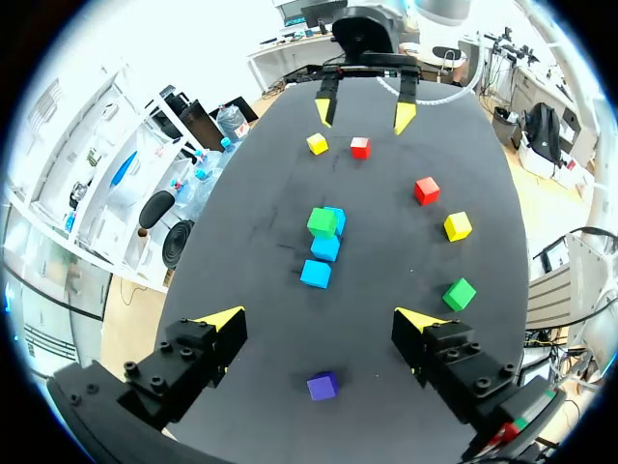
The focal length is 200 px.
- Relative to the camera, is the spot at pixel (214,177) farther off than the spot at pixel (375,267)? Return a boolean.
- true
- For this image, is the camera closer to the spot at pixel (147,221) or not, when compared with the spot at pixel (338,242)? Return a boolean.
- false
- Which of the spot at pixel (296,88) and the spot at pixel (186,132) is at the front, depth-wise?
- the spot at pixel (296,88)
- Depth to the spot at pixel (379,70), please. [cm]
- 18.8 cm
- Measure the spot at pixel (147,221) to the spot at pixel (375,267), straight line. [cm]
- 126.7 cm
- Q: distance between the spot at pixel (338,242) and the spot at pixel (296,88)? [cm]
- 64.4 cm
